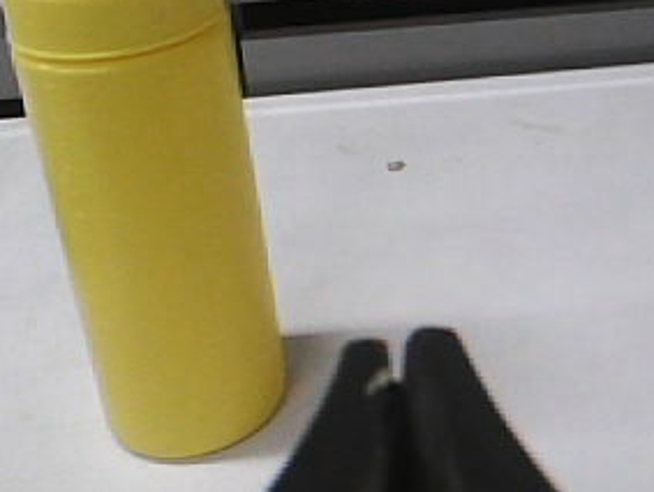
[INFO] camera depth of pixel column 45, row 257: 20.0 inches.
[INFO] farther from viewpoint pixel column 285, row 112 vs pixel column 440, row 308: Pixel column 285, row 112.
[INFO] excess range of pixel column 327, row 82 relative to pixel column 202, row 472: 9.2 inches.
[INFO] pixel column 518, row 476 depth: 3.4 inches.
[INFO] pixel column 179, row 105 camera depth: 12.8 inches.
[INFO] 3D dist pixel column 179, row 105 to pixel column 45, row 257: 8.1 inches.
